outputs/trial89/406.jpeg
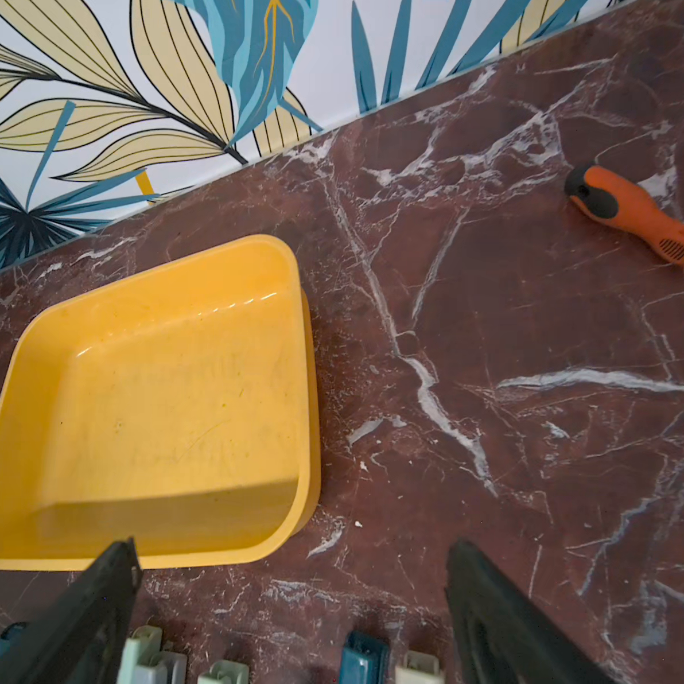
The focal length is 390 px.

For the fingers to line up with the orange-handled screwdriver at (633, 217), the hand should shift 24.9 cm right.
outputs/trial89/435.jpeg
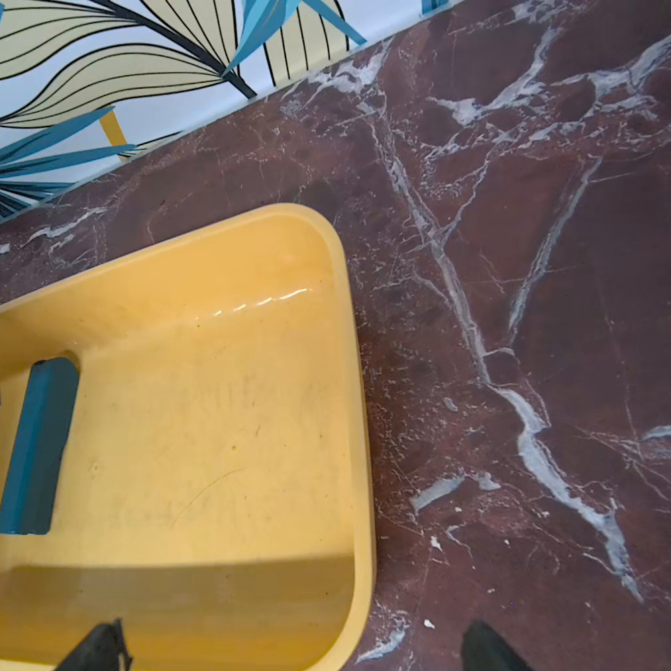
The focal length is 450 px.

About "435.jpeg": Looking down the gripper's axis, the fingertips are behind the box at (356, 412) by 12.9 cm.
